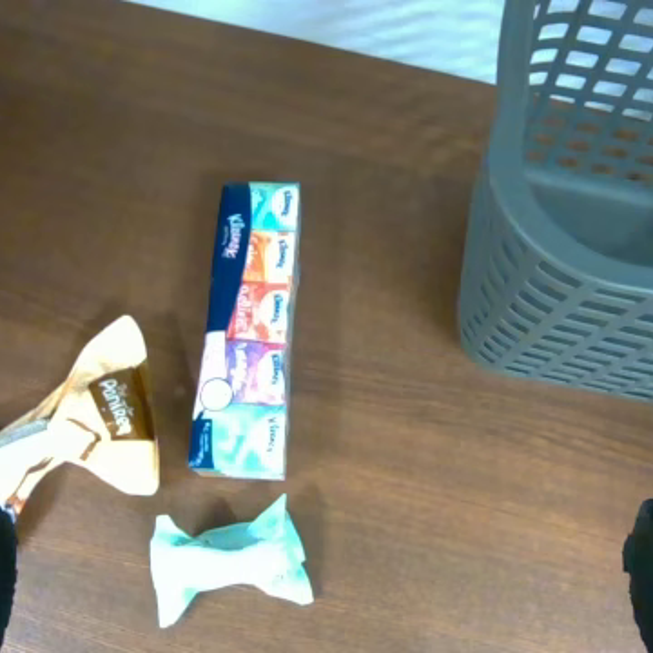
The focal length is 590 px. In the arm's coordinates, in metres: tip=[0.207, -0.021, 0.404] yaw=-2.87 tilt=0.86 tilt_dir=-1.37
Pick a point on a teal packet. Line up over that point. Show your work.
Teal packet: at (245, 554)
Where the gripper would land: (302, 567)
Error right in the image ≈ -0.042 m
Error up in the image ≈ 0.008 m
Image right, in the arm's axes = (cos(yaw), sin(yaw)) = (cos(-2.87), sin(-2.87)) = (-0.963, -0.268)
Image up, in the arm's axes = (-sin(yaw), cos(yaw)) = (0.268, -0.963)
Move = error right × image right + error up × image up = -0.042 × (-0.963, -0.268) + 0.008 × (0.268, -0.963) = (0.043, 0.004) m
Goal = tip + move = (0.207, -0.021) + (0.043, 0.004) = (0.250, -0.017) m
Length of the move = √(0.043² + 0.004²) = 0.043 m
Lined up already (within 0.02 m)? 0.043 ≥ 0.02, so no
